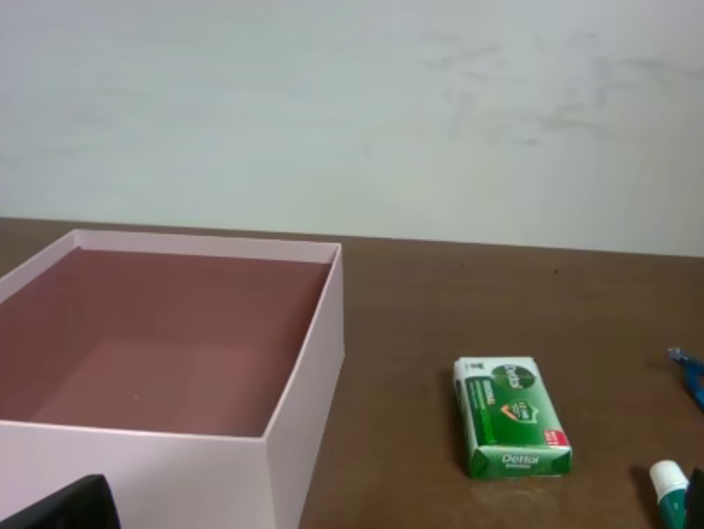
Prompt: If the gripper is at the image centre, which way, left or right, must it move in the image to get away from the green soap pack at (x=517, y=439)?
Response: left

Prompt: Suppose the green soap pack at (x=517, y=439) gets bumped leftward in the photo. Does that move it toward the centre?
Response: yes

